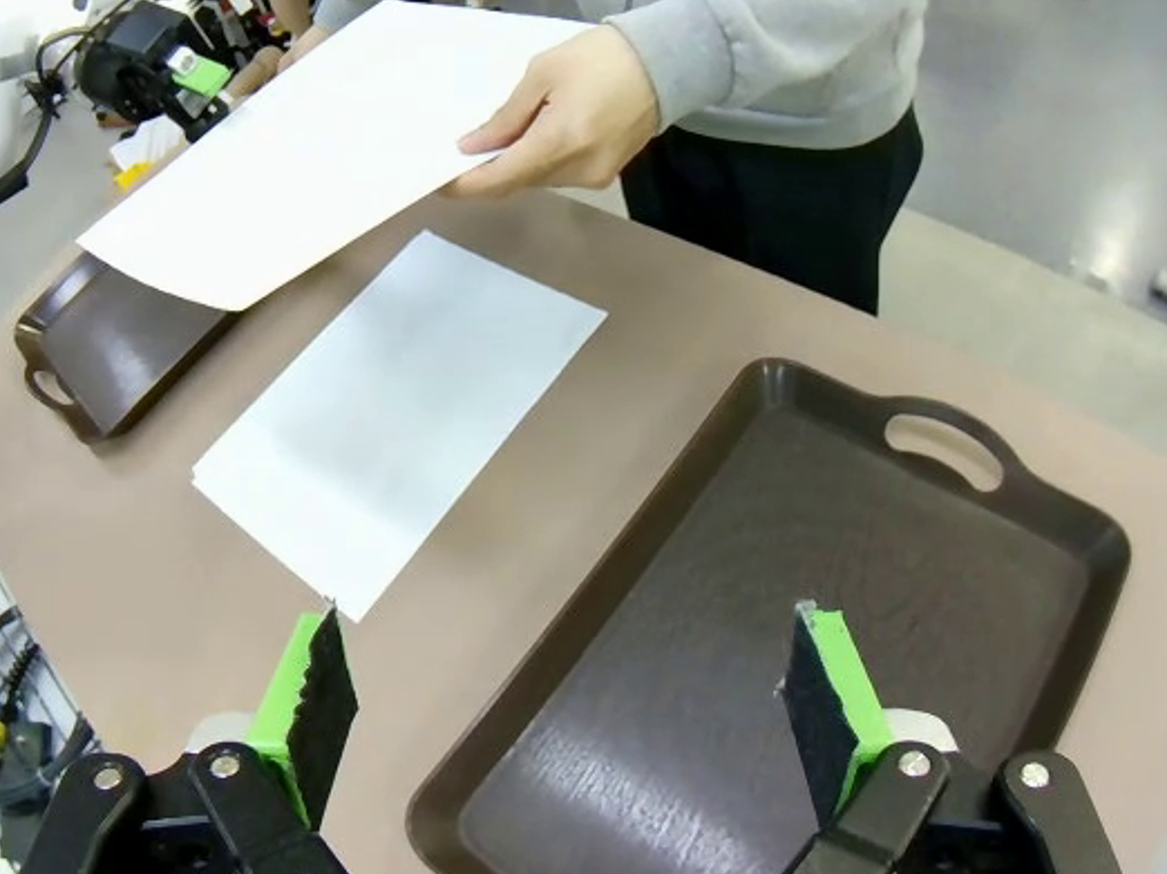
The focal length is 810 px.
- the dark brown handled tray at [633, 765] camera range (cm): 42.2
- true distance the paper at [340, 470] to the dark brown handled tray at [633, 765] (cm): 30.6
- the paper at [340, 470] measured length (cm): 29.4
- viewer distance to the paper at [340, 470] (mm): 587
